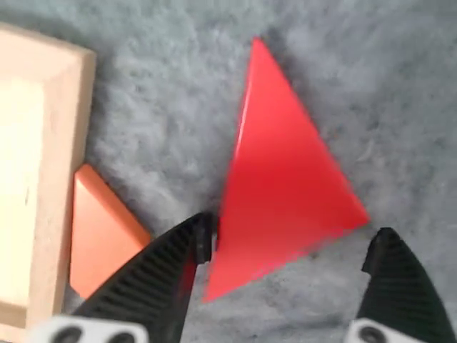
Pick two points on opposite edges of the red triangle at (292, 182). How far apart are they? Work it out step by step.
True size ≈ 4.3 cm
Opposite edges: (229, 170), (353, 194)
Apparent size = √((353 − 229)² + (194 − 170)²) = 126 px
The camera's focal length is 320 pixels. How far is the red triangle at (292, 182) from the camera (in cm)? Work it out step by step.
Depth = focal length × true size ÷ apparent size = 320 × 4.3 ÷ 126 = 10.9 cm
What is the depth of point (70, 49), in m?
0.089
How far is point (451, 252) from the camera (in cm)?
12.5
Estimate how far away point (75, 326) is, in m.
0.072
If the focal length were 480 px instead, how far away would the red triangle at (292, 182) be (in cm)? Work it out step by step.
Depth = focal length × true size ÷ apparent size = 480 × 4.3 ÷ 126 = 16.4 cm
